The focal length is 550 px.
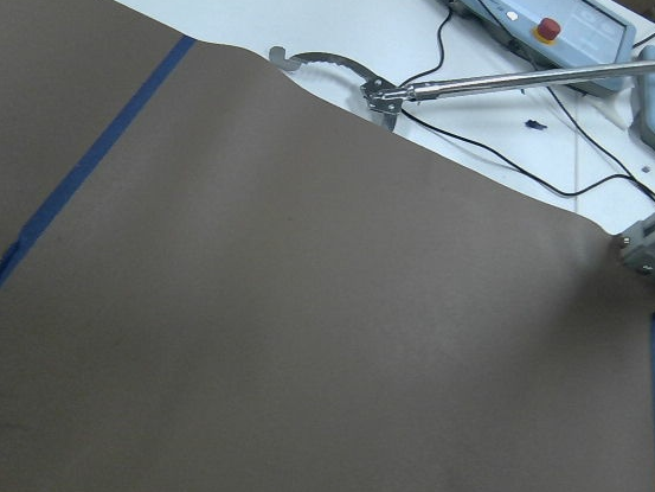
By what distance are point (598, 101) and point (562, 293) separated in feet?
1.562

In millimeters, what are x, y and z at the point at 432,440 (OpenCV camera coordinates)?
(57, 105, 297)

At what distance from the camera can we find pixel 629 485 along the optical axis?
0.322 metres

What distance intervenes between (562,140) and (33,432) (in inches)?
25.11

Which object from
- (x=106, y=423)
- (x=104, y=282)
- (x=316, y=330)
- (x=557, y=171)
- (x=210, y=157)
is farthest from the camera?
(x=557, y=171)

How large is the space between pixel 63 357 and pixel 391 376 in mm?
169

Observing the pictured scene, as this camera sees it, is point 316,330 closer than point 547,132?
Yes

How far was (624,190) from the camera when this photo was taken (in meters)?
0.662

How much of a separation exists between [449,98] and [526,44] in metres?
0.165

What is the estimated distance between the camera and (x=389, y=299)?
338 millimetres

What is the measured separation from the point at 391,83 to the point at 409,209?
0.296 meters

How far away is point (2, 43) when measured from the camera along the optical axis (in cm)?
34.9

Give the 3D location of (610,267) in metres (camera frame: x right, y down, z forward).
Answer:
(0.216, 0.016, 0.415)

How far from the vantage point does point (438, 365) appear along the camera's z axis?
0.324 meters

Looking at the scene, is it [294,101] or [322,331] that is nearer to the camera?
[322,331]

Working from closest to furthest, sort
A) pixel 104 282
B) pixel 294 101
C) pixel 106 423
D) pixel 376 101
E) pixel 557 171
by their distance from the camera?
pixel 106 423 < pixel 104 282 < pixel 294 101 < pixel 376 101 < pixel 557 171

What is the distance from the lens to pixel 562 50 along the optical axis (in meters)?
0.721

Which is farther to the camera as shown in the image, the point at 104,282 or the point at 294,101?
the point at 294,101

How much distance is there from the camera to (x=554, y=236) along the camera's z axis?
415 mm

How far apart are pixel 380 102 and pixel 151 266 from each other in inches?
13.63

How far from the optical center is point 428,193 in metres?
0.397

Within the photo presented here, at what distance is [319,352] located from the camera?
1.000 ft

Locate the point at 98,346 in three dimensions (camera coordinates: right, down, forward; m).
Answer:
(-0.111, 0.049, 0.270)
